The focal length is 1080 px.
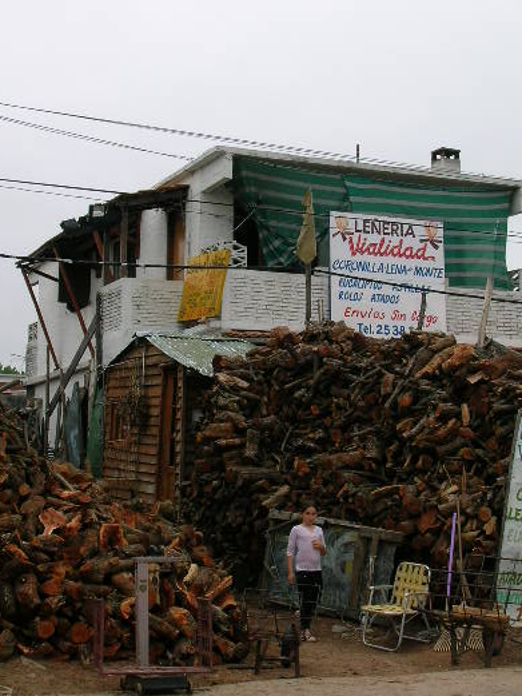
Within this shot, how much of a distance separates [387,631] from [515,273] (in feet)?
45.1

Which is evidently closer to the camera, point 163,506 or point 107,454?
point 163,506

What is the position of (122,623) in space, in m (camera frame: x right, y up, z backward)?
(-1.26, -2.50, -9.91)

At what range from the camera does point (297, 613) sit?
1198 centimetres

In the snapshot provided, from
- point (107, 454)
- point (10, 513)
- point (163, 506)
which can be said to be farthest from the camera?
point (107, 454)

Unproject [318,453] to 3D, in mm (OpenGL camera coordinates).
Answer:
(804, -1475, -15164)

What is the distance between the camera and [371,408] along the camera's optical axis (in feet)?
48.0

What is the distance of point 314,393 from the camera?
51.4ft

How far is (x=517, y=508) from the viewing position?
11870 millimetres

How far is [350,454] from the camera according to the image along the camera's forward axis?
1416cm

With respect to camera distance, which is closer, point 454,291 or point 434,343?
point 434,343

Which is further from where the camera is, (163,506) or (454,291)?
(454,291)

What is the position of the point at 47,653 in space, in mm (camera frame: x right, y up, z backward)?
(-1891, -2706, -9683)

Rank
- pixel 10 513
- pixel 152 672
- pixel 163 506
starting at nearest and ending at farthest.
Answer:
pixel 152 672, pixel 10 513, pixel 163 506

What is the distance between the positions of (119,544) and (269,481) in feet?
15.4

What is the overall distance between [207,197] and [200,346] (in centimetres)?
444

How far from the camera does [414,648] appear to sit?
37.9 feet

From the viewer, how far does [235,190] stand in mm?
22062

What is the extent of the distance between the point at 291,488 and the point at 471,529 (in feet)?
11.7

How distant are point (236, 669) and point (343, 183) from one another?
47.3 ft

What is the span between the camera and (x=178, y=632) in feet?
32.8

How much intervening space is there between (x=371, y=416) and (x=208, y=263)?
7.32 m

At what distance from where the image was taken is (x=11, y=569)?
32.6 ft
